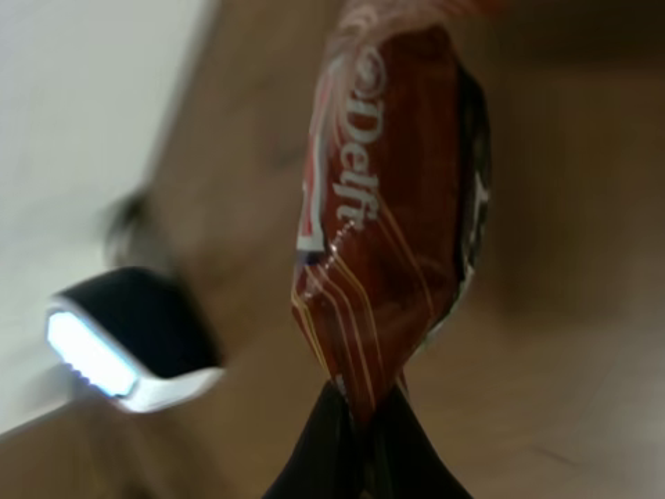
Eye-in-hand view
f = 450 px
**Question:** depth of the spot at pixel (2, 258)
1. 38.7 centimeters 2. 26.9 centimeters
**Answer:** 1

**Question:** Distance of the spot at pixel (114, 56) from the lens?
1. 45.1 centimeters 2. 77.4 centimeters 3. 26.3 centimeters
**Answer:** 3

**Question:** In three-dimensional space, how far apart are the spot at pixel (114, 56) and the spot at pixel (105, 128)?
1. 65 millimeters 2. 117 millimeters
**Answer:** 1

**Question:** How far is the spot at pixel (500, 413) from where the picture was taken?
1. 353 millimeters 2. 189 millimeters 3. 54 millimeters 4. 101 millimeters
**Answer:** 2

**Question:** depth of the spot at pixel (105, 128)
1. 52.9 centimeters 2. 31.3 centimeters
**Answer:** 2

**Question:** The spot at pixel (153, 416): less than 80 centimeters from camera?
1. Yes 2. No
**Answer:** 1

